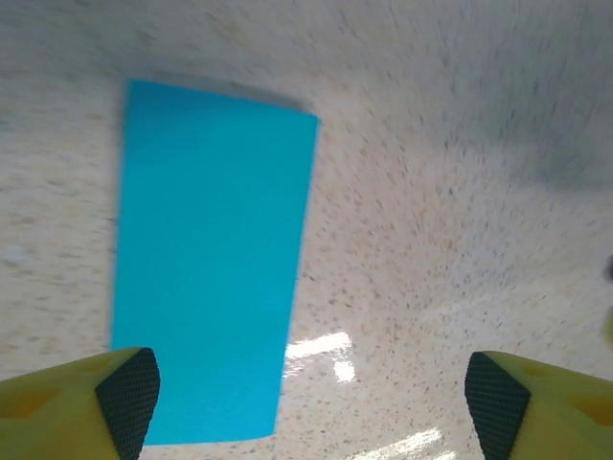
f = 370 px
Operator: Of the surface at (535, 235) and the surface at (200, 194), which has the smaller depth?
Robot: The surface at (200, 194)
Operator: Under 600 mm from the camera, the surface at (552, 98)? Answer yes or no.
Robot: Yes
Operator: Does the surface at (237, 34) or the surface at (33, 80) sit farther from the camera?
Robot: The surface at (237, 34)
